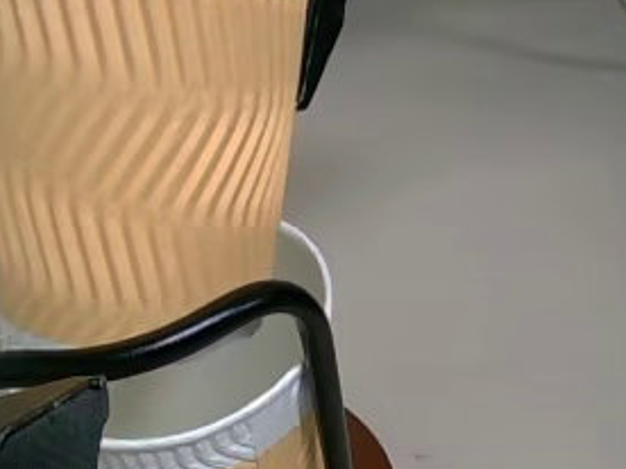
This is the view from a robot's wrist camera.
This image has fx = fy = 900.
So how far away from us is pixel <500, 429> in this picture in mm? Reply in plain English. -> Its depth is about 271 mm.
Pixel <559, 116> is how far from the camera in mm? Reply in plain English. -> The camera is 380 mm from pixel <559, 116>.
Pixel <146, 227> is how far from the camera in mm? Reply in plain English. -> It's 148 mm away.
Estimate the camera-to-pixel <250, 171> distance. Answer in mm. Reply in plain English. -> It's 155 mm away.
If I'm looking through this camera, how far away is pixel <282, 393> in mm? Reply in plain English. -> Roughly 162 mm from the viewpoint.
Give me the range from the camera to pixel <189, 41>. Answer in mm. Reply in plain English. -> 138 mm.
